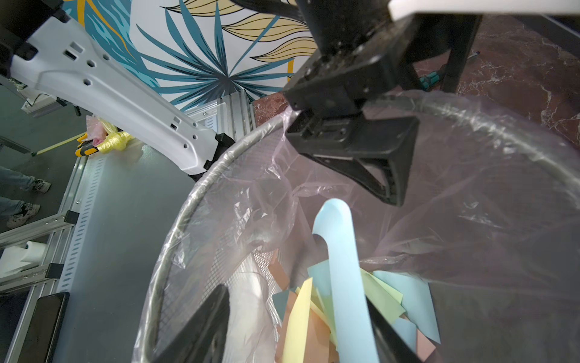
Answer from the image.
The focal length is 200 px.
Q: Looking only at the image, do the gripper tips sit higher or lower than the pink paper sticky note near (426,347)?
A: The gripper tips are higher in the image.
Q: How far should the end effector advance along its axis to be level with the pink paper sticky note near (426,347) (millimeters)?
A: Looking down the gripper's axis, the fingertips are behind the pink paper sticky note near (426,347) by 47 millimeters.
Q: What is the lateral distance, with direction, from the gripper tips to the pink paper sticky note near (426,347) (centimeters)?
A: I need to move sideways to line up with the pink paper sticky note near (426,347), and the move is 13.6 centimeters to the right.
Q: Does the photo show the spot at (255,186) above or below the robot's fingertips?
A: In the photo, the spot at (255,186) is above the robot's fingertips.
